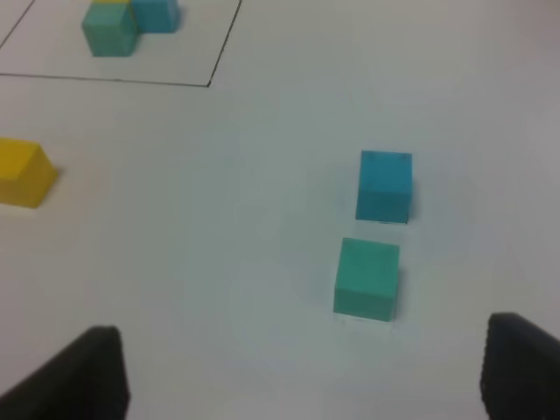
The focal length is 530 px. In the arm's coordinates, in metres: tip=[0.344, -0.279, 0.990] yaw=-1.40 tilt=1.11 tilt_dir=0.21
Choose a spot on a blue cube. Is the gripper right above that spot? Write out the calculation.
Blue cube: at (384, 185)
Where the gripper would land: below the image
Gap right in the image ≈ 0.068 m
Gap up in the image ≈ 0.220 m
Image right, in the arm's axes = (cos(yaw), sin(yaw)) = (cos(-1.40), sin(-1.40)) = (0.170, -0.985)
Image up, in the arm's axes = (-sin(yaw), cos(yaw)) = (0.985, 0.170)
Move = gap right × image right + gap up × image up = 0.068 × (0.170, -0.985) + 0.220 × (0.985, 0.170) = (0.228, -0.030) m
New position = tip + move = (0.344, -0.279) + (0.228, -0.030) = (0.572, -0.309) m
Length of the move = √(0.228² + (-0.030)²) = 0.230 m
Lined up (within 0.02 m)? 0.230 ≥ 0.02, so no
